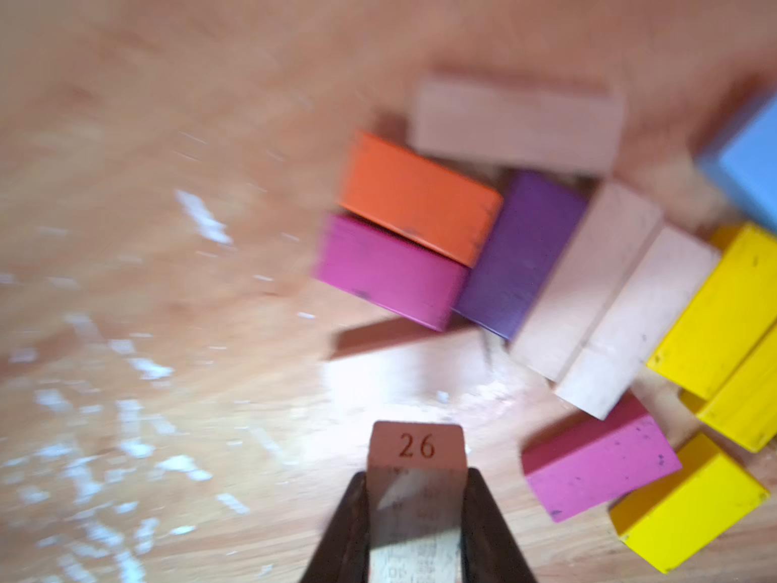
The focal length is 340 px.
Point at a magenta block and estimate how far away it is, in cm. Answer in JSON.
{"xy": [372, 263], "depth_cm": 14.6}
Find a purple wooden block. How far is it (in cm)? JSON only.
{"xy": [537, 221], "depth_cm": 13.4}
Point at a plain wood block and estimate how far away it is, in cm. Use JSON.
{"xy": [617, 228], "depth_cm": 13.0}
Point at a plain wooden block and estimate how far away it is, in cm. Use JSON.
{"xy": [678, 261], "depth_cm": 12.9}
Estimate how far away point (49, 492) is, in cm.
23.1
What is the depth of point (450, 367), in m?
0.155
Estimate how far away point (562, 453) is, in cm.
15.8
